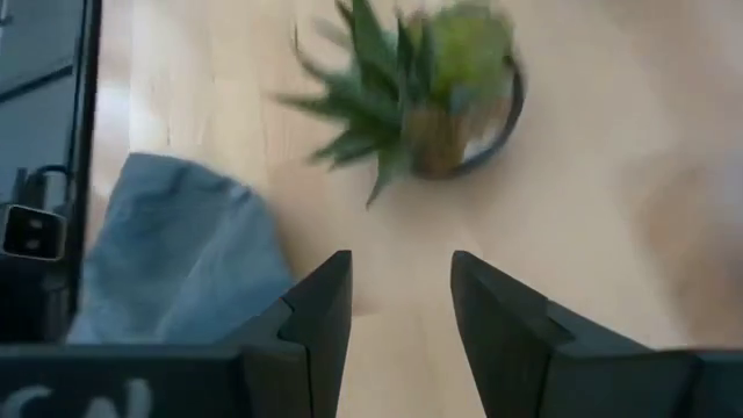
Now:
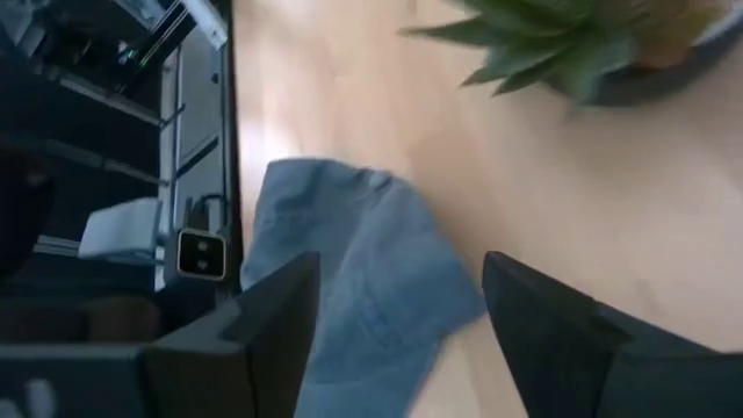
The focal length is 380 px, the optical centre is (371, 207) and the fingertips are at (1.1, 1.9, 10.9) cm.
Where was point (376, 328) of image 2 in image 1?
[212, 325]
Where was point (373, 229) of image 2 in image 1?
[225, 238]
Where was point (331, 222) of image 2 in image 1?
[186, 224]
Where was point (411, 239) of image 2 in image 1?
[255, 254]
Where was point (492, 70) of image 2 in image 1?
[332, 146]
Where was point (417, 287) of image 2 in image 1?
[253, 295]
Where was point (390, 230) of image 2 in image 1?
[239, 243]
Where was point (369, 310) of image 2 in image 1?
[210, 310]
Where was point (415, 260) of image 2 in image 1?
[254, 275]
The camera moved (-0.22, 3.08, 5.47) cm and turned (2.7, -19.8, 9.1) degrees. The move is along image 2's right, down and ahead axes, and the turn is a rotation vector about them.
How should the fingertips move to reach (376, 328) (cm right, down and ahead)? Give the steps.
In image 1: (212, 325)
Lens distortion: small, but there's too little parallax to triangulate reliably
Depth by eye ≈ 19.5 cm
Right of the camera = (x - centre x) · depth / focal length = (376 - 371) · 19.5 / 380 = 0.3 cm
Down from the camera = (y - centre y) · depth / focal length = (328 - 207) · 19.5 / 380 = 6.2 cm
From the fingertips = (right, down, depth) - fingertips = (0.3, 6.2, 19.5) - (1.1, 1.9, 10.9) = (-0.8, 4.3, 8.6) cm
Is that point where the fingertips would close? no
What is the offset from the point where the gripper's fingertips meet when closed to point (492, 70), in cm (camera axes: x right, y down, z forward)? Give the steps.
In image 1: (332, 146)
Lens distortion: small
Corrected for the turn = (332, 146) rotated by (-2.7, 19.8, -9.1) degrees = (457, 160)
Parallax in y = 160 - 70 = 90 px
Pixels from centre = 160 - 207 = -47 px
Depth = (focal length · move down - pixels from centre · move ahead) / parallax = (380 · 3.08 - (-47) · 5.47) / 90 = (1170.4 - (-257.09)) / 90 = 1427.49 / 90 = 15.9 cm
Right of the camera = (x - centre x) · depth / focal length = (492 - 371) · 15.9 / 380 = 5.1 cm
Down from the camera = (y - centre y) · depth / focal length = (70 - 207) · 15.9 / 380 = -5.7 cm
From the fingertips = (right, down, depth) - fingertips = (5.1, -5.7, 15.9) - (1.1, 1.9, 10.9) = (4.0, -7.6, 5.0) cm
Is that point where the fingertips would close? no
